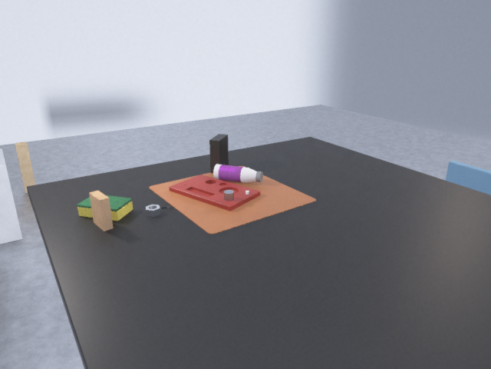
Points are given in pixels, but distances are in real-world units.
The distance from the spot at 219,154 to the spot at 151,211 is 33.4cm.
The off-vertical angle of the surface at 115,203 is 90°.
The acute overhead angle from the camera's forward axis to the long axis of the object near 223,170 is 70°.
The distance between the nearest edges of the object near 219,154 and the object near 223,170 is 1.8cm.
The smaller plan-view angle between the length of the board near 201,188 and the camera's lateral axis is 38°.
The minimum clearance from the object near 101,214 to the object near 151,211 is 8.8cm.
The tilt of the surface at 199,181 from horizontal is 0°.
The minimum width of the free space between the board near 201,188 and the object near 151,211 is 10.4cm.
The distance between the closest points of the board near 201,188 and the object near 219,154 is 5.0cm.
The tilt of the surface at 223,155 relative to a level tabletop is 90°.
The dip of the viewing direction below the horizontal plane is 21°.
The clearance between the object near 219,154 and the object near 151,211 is 29.3cm.
